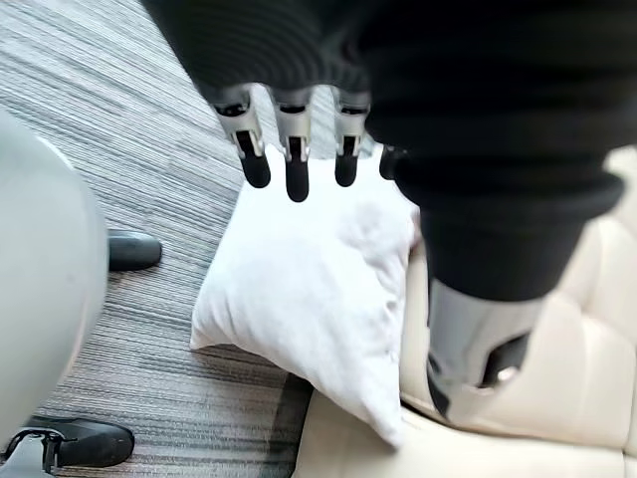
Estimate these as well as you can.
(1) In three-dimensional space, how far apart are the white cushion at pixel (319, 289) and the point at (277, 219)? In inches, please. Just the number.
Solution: 5.4
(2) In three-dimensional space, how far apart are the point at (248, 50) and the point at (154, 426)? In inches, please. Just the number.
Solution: 25.5
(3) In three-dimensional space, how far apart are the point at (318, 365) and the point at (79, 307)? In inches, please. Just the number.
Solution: 9.7
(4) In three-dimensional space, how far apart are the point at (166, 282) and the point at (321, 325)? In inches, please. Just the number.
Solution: 13.1
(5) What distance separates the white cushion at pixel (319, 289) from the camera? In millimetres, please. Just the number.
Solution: 406
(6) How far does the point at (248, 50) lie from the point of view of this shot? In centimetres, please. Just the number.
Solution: 6.8
